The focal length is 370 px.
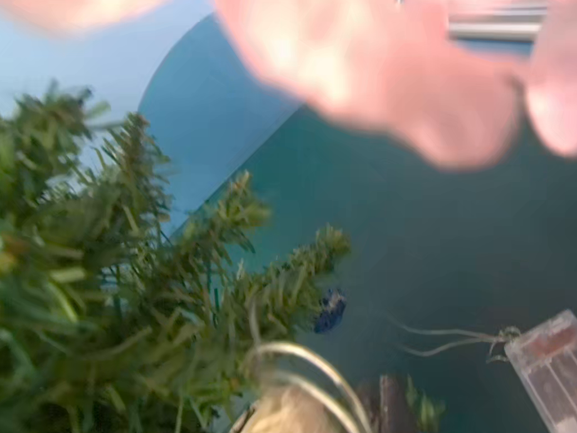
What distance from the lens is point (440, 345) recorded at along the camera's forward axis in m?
0.285

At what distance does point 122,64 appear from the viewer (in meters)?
0.650

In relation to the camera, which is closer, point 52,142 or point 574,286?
point 52,142

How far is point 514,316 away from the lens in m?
0.258

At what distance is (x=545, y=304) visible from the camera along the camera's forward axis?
248 millimetres

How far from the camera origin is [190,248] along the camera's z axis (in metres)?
0.179

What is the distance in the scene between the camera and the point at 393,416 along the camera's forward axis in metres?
0.077

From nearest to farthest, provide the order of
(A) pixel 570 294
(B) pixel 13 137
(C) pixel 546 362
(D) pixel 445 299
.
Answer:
(B) pixel 13 137
(C) pixel 546 362
(A) pixel 570 294
(D) pixel 445 299

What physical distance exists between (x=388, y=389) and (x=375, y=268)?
0.297 m

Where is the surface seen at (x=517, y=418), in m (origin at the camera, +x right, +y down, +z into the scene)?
(0.149, 0.124, 0.224)

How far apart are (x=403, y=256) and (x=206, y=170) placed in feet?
1.594

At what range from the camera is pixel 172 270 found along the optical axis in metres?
0.174

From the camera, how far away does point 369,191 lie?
0.455 metres

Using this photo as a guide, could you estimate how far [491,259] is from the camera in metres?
0.297

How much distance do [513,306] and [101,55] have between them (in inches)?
25.83

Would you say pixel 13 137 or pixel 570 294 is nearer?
pixel 13 137

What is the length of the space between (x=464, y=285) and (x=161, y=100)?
1.890 feet

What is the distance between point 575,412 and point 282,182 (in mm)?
464

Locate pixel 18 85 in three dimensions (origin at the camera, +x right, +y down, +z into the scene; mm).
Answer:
(-371, -175, 617)

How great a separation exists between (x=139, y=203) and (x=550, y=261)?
0.285m

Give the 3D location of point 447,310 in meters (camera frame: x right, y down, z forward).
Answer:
(0.134, 0.074, 0.297)

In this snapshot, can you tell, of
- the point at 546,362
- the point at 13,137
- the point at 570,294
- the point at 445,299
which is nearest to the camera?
the point at 13,137
